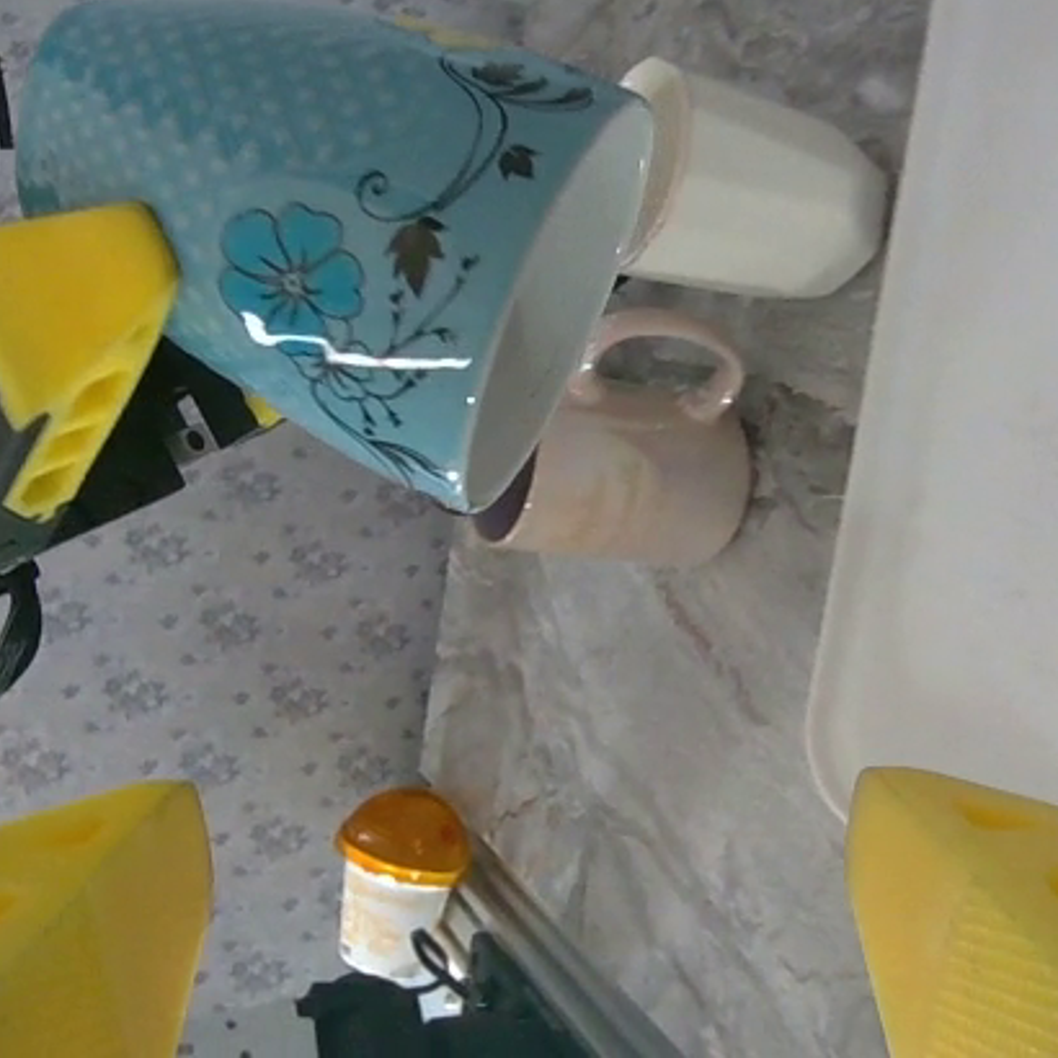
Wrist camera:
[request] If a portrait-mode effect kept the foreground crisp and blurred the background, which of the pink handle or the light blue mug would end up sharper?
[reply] the light blue mug
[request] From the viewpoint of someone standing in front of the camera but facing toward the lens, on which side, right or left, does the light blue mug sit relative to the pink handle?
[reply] right
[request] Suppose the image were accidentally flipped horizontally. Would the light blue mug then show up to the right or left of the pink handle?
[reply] right
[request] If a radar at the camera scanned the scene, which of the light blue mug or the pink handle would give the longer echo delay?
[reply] the pink handle
